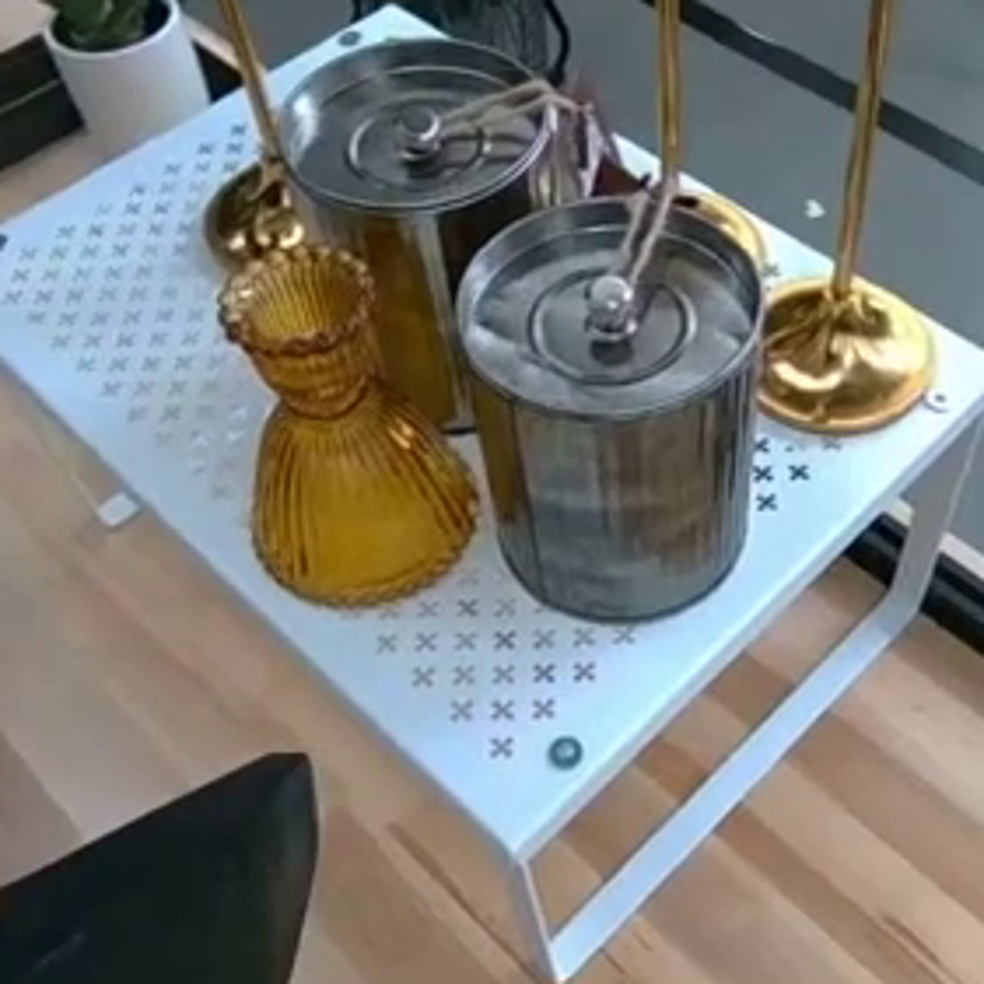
Edge to edge, how wide is the silver tin near (614, 418)? In millimeters, please. No need to be exact. -> about 67 mm
What's the camera depth reading for the silver tin near (614, 418)? In millimeters, please. No need to be exact. -> about 259 mm
How long would the silver tin near (614, 418) be if I held it up to a ruler? In millimeters, please. No need to be exact. -> about 111 mm
